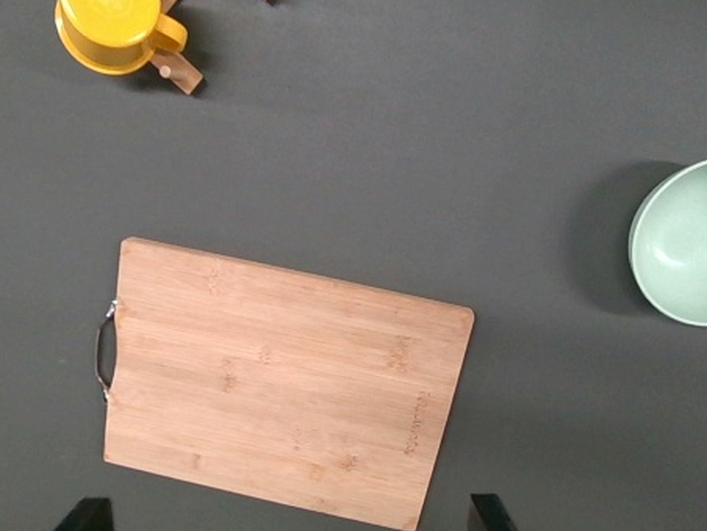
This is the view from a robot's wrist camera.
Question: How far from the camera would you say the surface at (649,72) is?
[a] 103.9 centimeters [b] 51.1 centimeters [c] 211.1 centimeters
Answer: b

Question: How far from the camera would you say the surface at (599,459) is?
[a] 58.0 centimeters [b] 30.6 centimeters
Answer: a

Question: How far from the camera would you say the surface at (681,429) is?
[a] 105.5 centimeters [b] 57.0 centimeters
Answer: b

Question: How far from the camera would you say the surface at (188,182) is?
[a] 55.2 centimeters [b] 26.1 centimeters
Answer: a

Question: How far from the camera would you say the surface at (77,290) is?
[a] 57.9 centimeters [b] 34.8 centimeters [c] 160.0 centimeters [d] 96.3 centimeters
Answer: a

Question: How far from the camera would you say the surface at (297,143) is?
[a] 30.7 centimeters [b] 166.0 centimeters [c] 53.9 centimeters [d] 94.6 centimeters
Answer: c

